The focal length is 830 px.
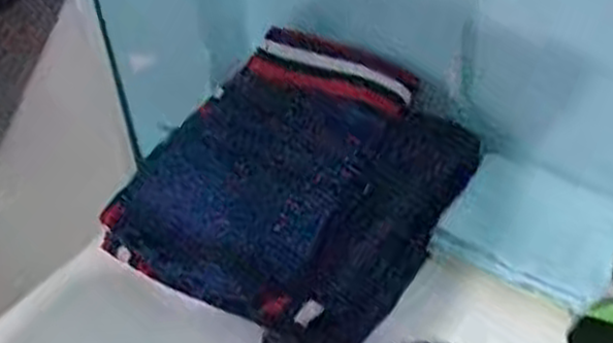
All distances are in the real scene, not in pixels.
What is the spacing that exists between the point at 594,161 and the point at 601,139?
21mm

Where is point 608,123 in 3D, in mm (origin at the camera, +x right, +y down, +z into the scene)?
(272, -44, 745)

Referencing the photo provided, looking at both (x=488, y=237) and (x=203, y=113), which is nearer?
(x=488, y=237)

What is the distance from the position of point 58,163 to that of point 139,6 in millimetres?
663

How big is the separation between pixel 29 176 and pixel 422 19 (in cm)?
91.0

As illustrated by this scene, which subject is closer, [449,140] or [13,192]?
[449,140]

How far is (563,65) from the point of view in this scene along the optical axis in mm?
746

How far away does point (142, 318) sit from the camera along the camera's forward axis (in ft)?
2.560

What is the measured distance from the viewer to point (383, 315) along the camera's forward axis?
728 mm

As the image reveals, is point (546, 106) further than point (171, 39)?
No

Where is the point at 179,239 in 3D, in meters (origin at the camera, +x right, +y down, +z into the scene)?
(-0.124, 0.066, 0.806)

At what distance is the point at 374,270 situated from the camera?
29.51 inches

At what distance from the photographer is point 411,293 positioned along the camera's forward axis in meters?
0.744

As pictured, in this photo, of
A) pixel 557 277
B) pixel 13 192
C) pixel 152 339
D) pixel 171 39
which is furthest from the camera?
pixel 13 192

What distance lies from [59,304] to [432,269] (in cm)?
33.9

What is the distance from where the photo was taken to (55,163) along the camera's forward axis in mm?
1461

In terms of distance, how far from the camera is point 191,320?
803 mm

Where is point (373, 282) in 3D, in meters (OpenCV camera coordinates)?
(0.060, 0.100, 0.744)

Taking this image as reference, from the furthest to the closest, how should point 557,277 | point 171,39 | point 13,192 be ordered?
point 13,192 → point 171,39 → point 557,277

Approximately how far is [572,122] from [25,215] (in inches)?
40.58

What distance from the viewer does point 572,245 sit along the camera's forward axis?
72.3cm

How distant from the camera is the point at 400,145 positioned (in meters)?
0.785

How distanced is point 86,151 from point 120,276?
0.774m
